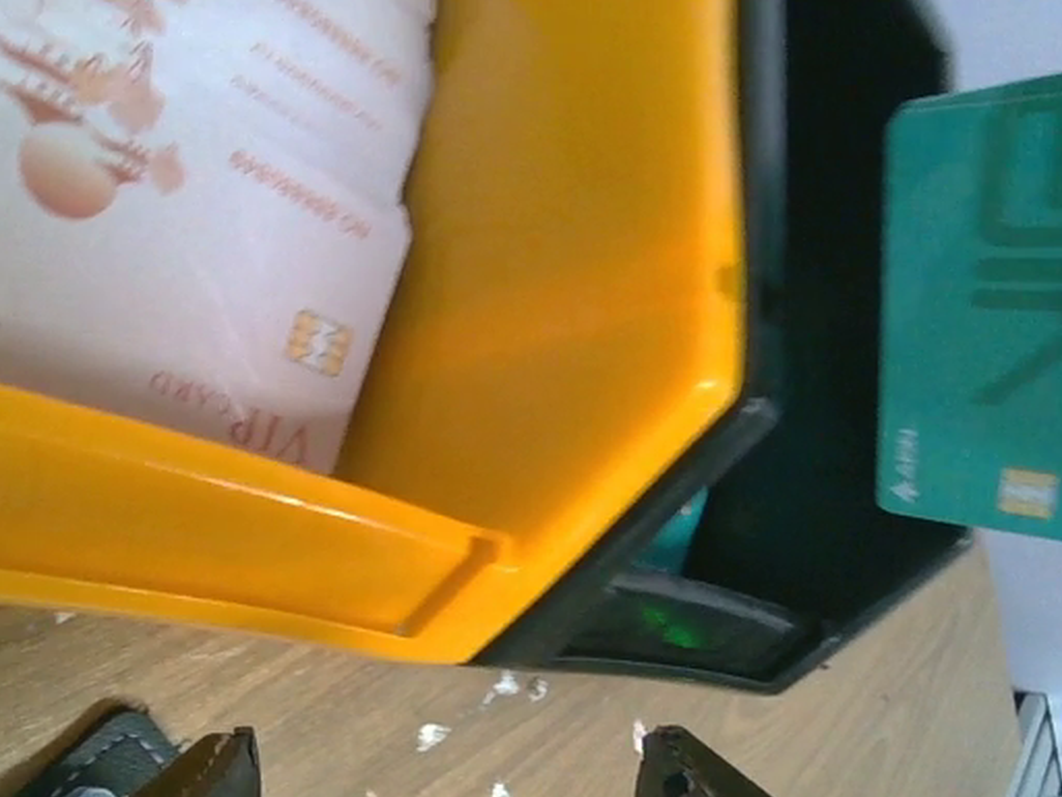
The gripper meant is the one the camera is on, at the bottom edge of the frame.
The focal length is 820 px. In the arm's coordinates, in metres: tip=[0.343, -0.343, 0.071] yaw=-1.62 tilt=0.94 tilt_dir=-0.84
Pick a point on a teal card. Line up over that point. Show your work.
Teal card: pixel (992, 348)
Going straight down, the gripper lands at: (204, 736)
Error right in the picture ≈ 0.101 m
Error up in the picture ≈ 0.067 m
Picture right, in the arm's axes = (cos(yaw), sin(yaw)) = (cos(-1.62), sin(-1.62)) = (-0.049, -0.999)
Picture up, in the arm's axes = (-sin(yaw), cos(yaw)) = (0.999, -0.049)
Move = error right · picture right + error up · picture up = 0.101 · (-0.049, -0.999) + 0.067 · (0.999, -0.049) = (0.062, -0.104) m
Target = tip + move = (0.343, -0.343) + (0.062, -0.104) = (0.405, -0.447) m
Length of the move = √(0.062² + (-0.104)²) = 0.121 m
Lined up already (within 0.02 m)? 0.121 ≥ 0.02, so no
